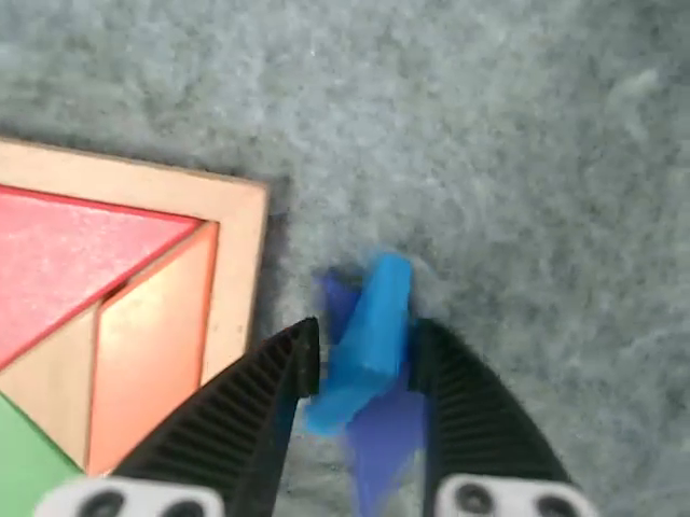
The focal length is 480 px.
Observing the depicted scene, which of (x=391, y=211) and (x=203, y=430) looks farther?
(x=391, y=211)

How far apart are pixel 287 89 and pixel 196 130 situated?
2.4 cm

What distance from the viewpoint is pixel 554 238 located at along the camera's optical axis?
127 mm

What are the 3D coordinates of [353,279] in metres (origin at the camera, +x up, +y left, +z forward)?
(-0.005, 0.001, 0.127)

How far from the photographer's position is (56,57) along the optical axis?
0.114m

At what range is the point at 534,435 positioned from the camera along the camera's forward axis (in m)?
0.088

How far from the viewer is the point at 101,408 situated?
0.121m

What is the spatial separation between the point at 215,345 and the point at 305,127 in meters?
0.058

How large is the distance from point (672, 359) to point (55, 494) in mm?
147

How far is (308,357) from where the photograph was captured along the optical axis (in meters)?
0.115

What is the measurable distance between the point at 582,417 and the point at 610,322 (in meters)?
0.029

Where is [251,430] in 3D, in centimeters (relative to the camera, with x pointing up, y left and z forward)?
(-3.2, 1.9, 9.0)

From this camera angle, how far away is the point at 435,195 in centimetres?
12.4

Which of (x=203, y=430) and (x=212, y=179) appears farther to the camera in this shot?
(x=212, y=179)

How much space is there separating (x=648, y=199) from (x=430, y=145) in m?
0.058

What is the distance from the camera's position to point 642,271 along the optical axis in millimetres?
130

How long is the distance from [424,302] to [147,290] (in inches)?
2.72

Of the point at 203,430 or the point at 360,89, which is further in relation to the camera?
the point at 360,89

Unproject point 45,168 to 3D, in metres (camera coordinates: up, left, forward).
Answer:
(0.020, 0.070, 0.111)

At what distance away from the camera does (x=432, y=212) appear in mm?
125

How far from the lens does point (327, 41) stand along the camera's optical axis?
0.116m
